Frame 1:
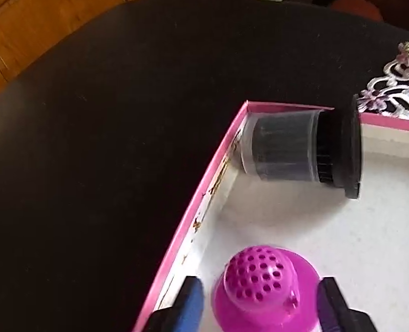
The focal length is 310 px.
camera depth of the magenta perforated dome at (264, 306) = 112 mm
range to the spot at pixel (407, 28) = 442 mm
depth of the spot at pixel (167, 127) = 269 mm
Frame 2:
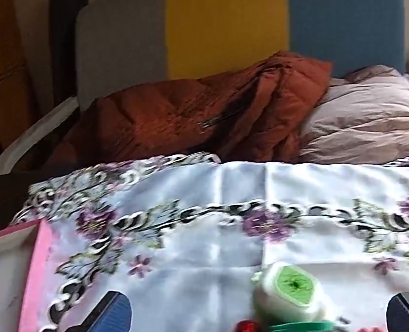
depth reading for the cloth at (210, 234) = 352 mm
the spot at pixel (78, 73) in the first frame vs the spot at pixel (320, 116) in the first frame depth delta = 282 mm
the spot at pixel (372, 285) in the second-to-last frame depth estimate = 130 mm
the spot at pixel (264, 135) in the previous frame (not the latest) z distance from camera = 166 mm
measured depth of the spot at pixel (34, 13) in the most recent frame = 1218 mm
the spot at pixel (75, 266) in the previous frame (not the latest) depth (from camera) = 204 mm
